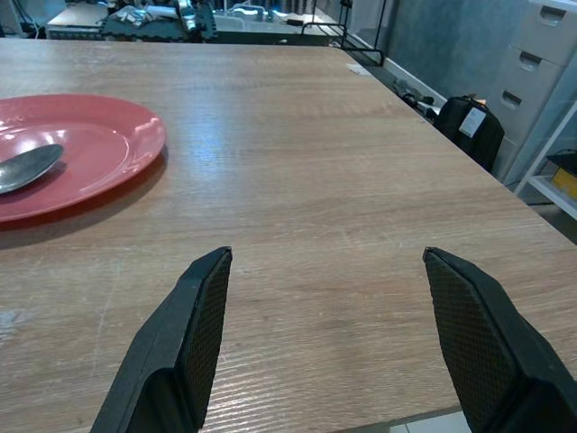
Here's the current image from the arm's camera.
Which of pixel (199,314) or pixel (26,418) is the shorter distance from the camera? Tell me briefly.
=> In the comparison between pixel (199,314) and pixel (26,418), the closer to the camera is pixel (199,314).
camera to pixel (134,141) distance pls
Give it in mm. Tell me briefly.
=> Along the camera's viewing axis, pixel (134,141) is 336 millimetres out.
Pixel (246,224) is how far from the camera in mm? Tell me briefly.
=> Pixel (246,224) lies at roughly 271 millimetres from the camera.
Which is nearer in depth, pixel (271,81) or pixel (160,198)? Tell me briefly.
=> Between pixel (271,81) and pixel (160,198), the one more in the foreground is pixel (160,198).
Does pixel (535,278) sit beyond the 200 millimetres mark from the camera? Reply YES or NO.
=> YES
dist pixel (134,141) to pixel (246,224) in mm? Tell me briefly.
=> Pixel (134,141) and pixel (246,224) sit about 146 millimetres from each other.
